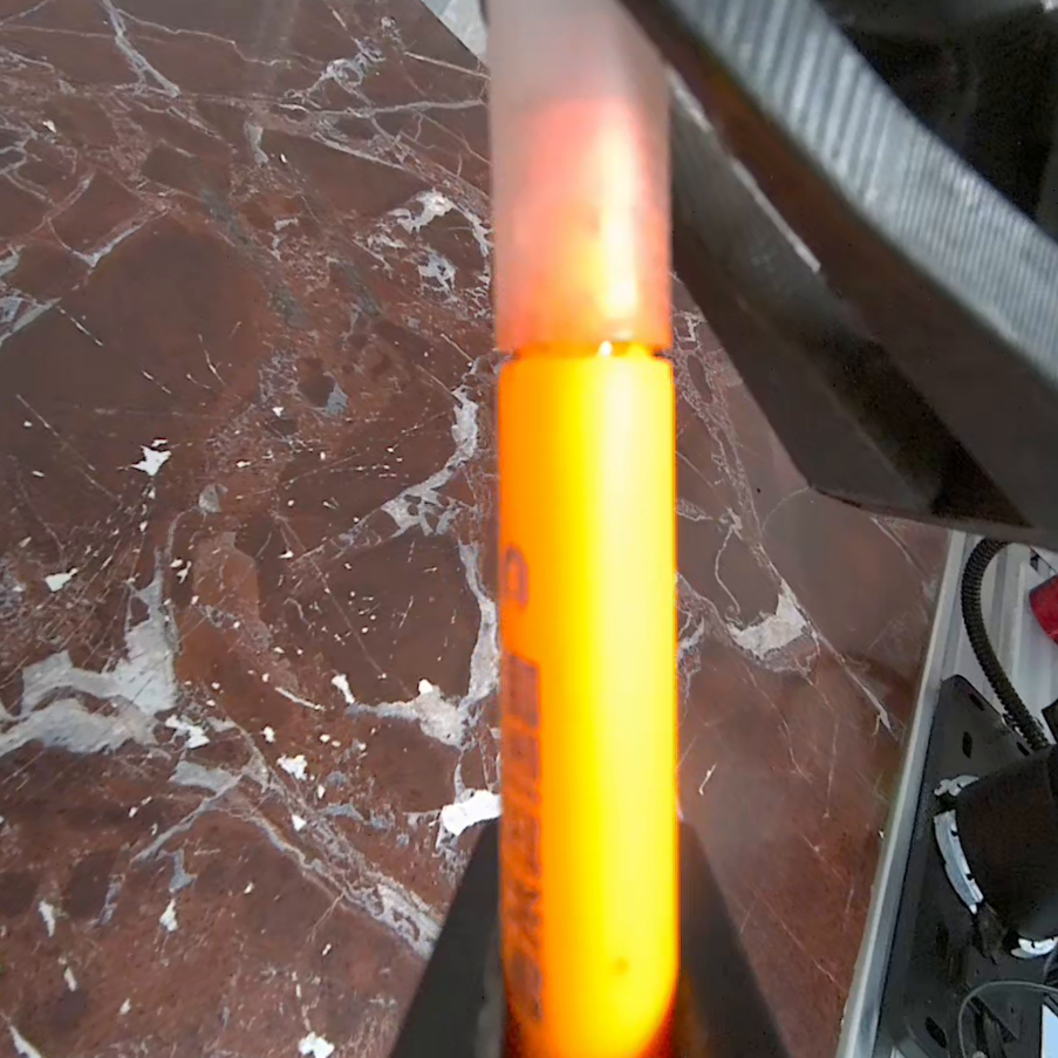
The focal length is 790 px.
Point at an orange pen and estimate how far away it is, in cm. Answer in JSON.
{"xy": [602, 668], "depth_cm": 5.9}
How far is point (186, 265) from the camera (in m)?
0.335
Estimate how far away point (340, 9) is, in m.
0.541
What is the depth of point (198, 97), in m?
0.404
